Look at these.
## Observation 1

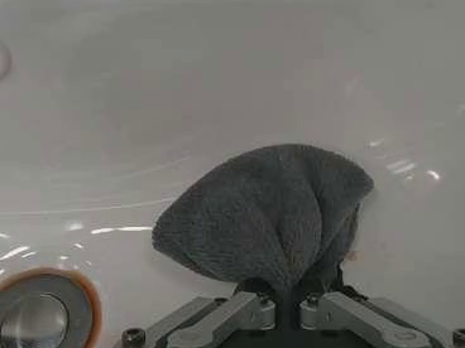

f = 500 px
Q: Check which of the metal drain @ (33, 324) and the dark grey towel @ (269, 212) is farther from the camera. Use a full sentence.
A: Between the metal drain @ (33, 324) and the dark grey towel @ (269, 212), the one lying at greater depth is the metal drain.
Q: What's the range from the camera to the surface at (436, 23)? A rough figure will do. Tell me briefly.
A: The scene depth at the surface at (436, 23) is 197 millimeters.
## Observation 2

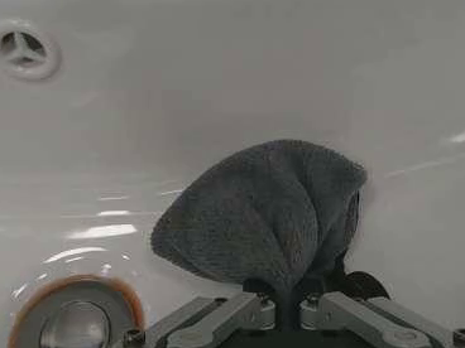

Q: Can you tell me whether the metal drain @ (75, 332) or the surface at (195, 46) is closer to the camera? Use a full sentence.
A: Comparing how far the metal drain @ (75, 332) and the surface at (195, 46) are from the camera, the nearer is the surface at (195, 46).
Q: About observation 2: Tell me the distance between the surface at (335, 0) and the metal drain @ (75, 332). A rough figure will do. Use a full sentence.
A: The estimated distance from the metal drain @ (75, 332) to the surface at (335, 0) is 200 millimeters.
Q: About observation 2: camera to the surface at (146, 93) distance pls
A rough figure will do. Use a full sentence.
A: From where the picture was taken, the surface at (146, 93) is about 226 millimeters away.
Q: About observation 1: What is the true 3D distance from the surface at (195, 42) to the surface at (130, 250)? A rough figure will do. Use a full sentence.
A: The 3D distance between the surface at (195, 42) and the surface at (130, 250) comes to 117 millimeters.
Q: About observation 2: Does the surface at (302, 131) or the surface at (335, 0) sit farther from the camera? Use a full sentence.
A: In terms of distance to the camera, between the surface at (302, 131) and the surface at (335, 0) the larger belongs to the surface at (302, 131).
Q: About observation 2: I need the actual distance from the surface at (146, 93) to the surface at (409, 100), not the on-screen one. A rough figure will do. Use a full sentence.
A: distance from the surface at (146, 93) to the surface at (409, 100) is roughly 118 millimeters
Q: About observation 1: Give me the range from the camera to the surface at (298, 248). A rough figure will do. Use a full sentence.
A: Relative to the camera, the surface at (298, 248) sits at a depth of 177 millimeters.
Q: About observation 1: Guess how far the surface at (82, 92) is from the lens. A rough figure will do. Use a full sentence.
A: In camera coordinates, the surface at (82, 92) has a depth of 233 millimeters.
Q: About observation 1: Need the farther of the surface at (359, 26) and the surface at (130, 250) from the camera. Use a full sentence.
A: Looking at the surface at (359, 26) and the surface at (130, 250), the one further back is the surface at (130, 250).
